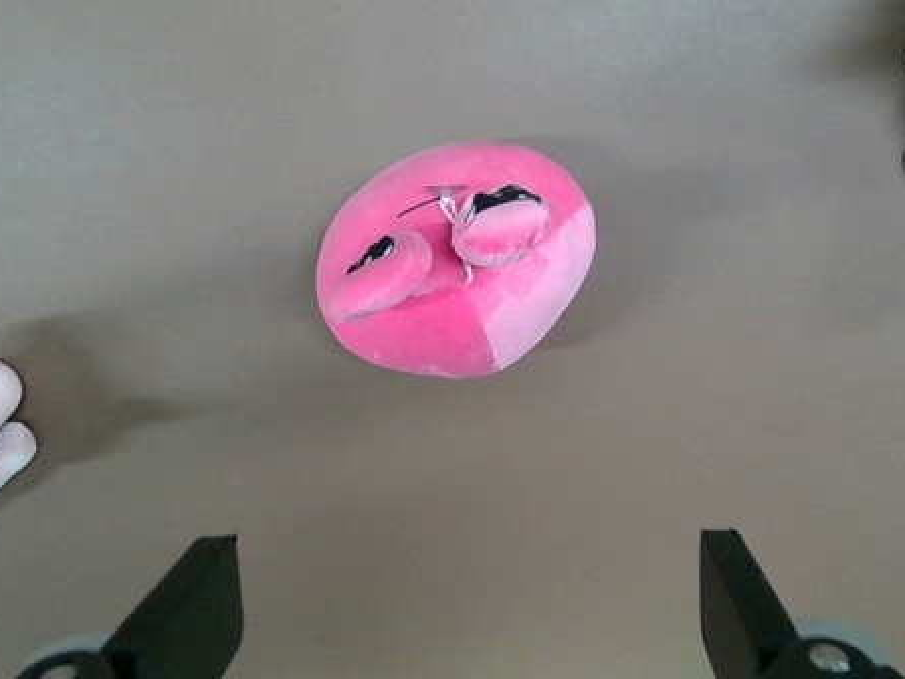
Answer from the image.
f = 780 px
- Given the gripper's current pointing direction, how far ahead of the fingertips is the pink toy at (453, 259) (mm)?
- 282 mm.
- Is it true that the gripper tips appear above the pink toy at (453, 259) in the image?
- No.
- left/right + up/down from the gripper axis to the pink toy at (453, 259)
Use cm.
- Left 2.6 cm, up 2.9 cm.
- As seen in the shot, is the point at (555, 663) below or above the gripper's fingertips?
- Below.
